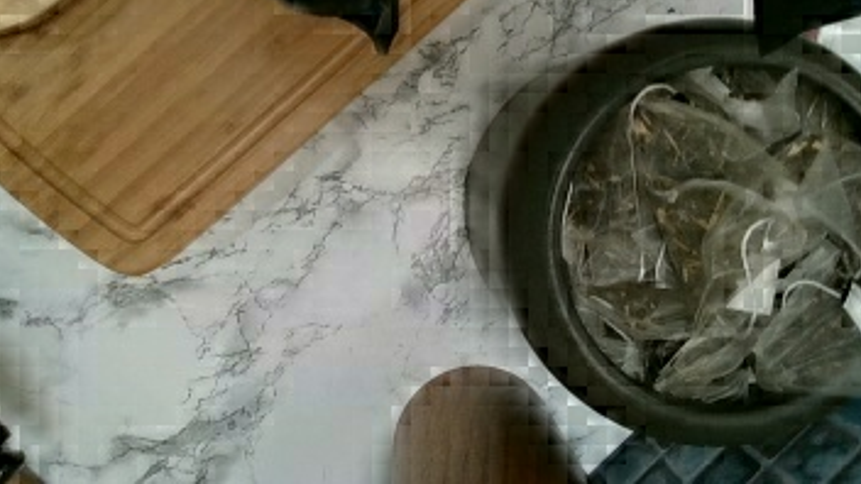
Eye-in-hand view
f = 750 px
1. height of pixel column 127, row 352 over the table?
It's 0.0 cm up.
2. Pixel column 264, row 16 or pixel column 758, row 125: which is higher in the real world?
It's pixel column 758, row 125.
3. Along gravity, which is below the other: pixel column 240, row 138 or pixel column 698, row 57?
Pixel column 240, row 138 is lower.
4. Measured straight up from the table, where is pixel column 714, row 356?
Its height is 14.5 cm.
